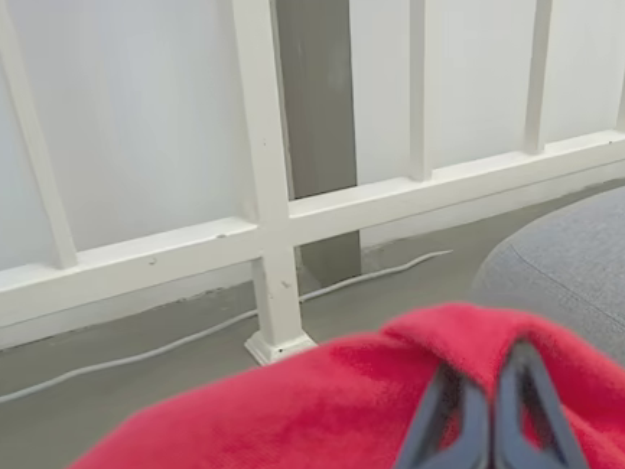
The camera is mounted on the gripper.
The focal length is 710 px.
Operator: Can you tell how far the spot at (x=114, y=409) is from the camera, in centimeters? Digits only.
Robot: 82.1
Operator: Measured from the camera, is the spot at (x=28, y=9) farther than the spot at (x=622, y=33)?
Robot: No.
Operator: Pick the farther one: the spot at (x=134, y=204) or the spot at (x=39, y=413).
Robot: spot at (x=134, y=204)
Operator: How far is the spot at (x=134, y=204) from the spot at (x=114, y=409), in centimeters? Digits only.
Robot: 29.9
